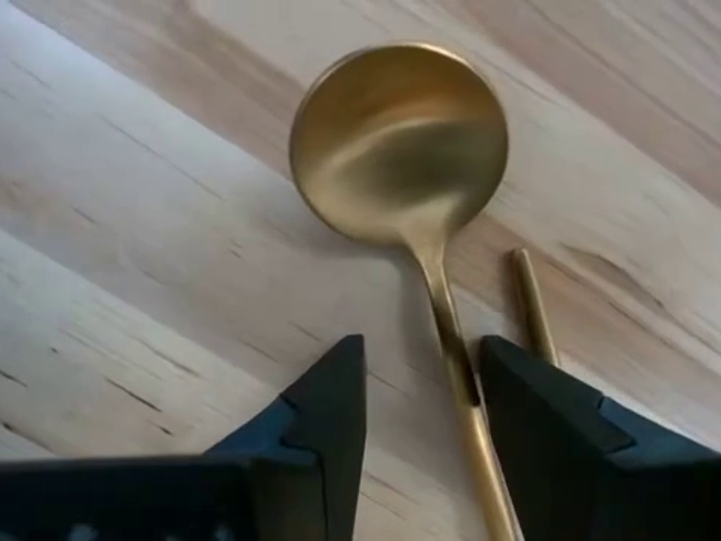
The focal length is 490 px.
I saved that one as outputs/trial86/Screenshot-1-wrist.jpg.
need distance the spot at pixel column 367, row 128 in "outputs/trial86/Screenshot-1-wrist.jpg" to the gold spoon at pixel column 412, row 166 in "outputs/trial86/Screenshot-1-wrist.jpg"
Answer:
1.0cm
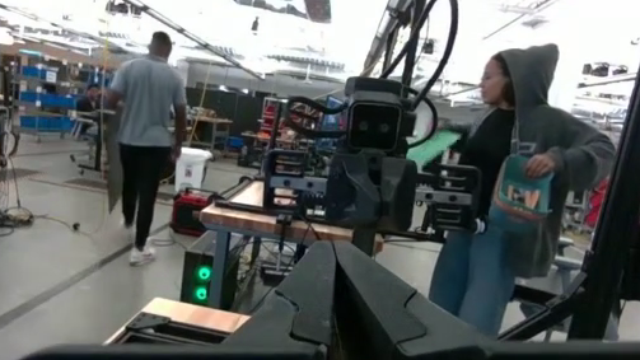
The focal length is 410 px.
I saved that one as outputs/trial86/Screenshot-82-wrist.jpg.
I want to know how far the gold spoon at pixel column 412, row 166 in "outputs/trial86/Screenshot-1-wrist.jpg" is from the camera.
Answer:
8.2cm
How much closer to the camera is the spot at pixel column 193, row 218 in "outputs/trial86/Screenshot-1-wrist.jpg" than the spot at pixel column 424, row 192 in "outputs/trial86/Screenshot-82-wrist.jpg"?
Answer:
28.4cm
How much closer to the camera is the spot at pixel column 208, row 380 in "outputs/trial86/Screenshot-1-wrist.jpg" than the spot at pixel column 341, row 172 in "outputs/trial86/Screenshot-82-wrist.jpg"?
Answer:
23.9cm
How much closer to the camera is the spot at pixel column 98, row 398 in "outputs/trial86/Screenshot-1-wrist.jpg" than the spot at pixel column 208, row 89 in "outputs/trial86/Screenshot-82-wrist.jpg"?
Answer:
537.9cm
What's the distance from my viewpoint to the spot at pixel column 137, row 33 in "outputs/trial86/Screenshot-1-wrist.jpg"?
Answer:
8.6cm
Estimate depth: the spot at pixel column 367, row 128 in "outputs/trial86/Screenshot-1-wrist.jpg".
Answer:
8.0cm
